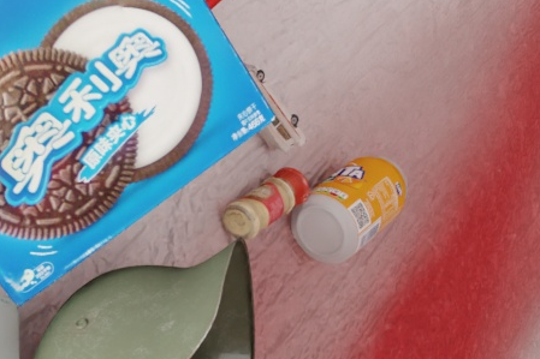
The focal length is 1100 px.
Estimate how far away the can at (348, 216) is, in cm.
119.3
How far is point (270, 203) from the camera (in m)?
1.09
